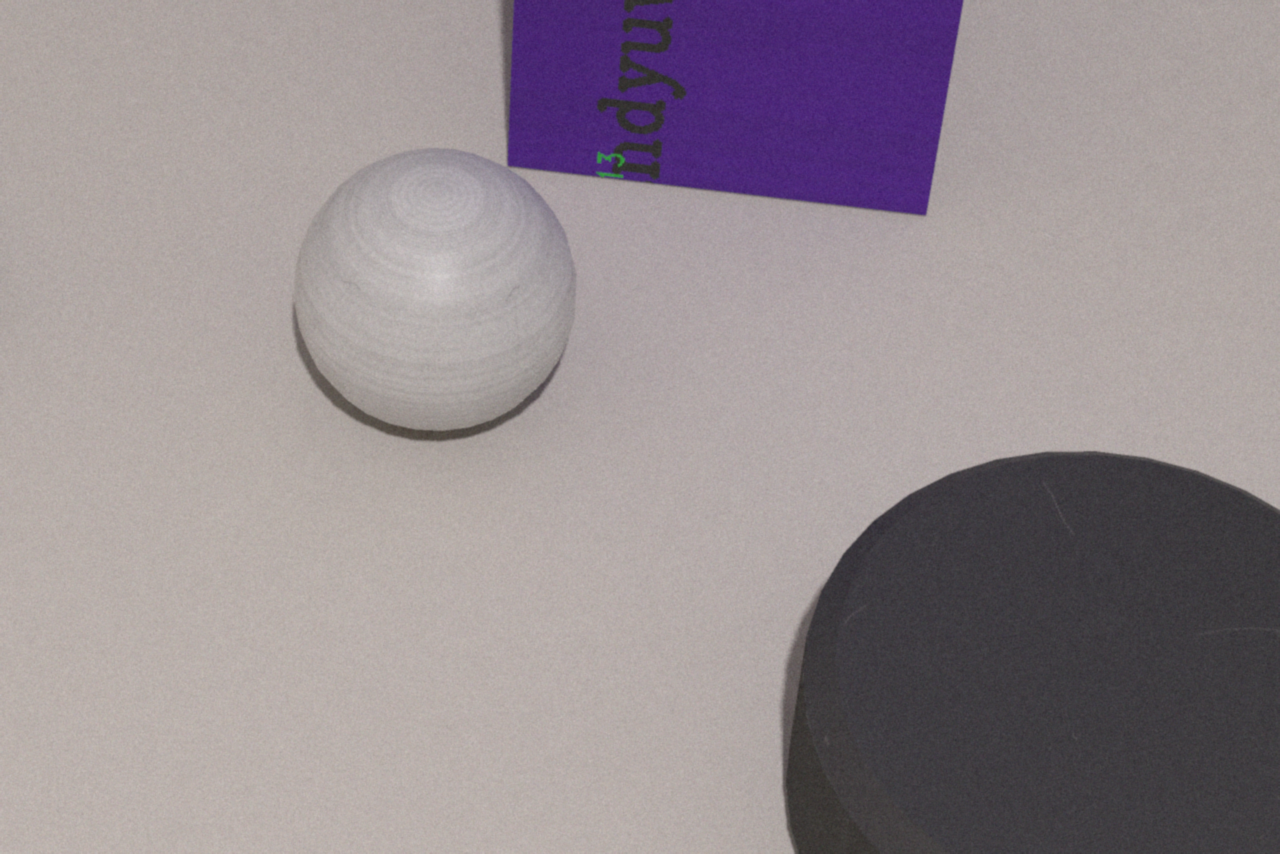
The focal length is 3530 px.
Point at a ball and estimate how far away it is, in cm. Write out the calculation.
Position in the image: (435, 289)
Opposite edges: (336, 189), (535, 388)
Span in the image = √((535 - 336)² + (388 - 189)²) = 281 px
Actual span ≈ 4.2 cm
Depth = focal length × actual span / span in the image = 3530 × 4.2 / 281 = 52.8 cm
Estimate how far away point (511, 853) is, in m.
0.50
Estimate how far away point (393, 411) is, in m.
0.53
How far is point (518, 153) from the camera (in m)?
0.58
